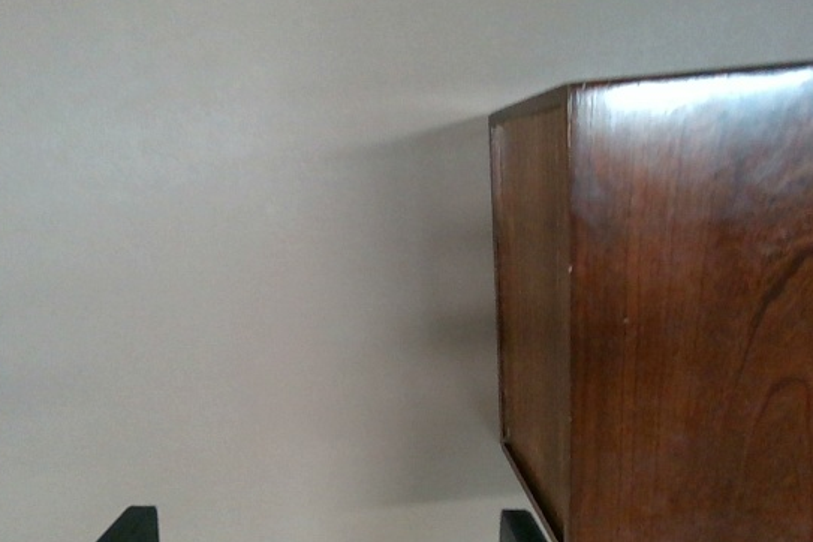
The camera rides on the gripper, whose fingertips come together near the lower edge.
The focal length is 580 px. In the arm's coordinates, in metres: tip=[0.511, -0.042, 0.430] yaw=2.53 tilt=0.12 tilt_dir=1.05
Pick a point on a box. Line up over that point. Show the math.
Box: pixel (690, 315)
Where the gripper would land: (350, 291)
Gap right in the image ≈ 0.229 m
Gap up in the image ≈ 0.014 m, ignoring height (the point only appears below the landing spot because of the viewpoint)
Image right, in the arm's axes = (cos(yaw), sin(yaw)) = (cos(2.53), sin(2.53)) = (-0.819, 0.574)
Image up, in the arm's axes = (-sin(yaw), cos(yaw)) = (-0.574, -0.819)
Move = gap right · image right + gap up · image up = 0.229 · (-0.819, 0.574) + 0.014 · (-0.574, -0.819) = (-0.196, 0.120) m
New position = tip + move = (0.511, -0.042) + (-0.196, 0.120) = (0.315, 0.078) m
Length of the move = √((-0.196)² + 0.120²) = 0.230 m
Already lined up (within 0.02 m)? 0.230 ≥ 0.02, so no
